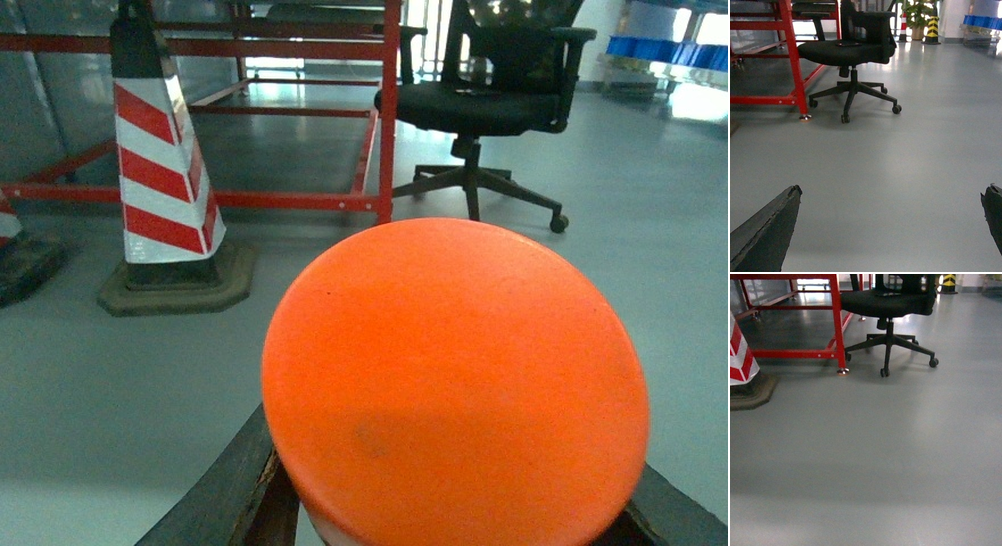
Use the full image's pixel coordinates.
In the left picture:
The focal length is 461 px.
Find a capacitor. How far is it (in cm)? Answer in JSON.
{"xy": [455, 376], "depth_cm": 6.2}
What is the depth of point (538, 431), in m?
0.061
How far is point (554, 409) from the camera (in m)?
0.061
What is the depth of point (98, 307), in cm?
113.5
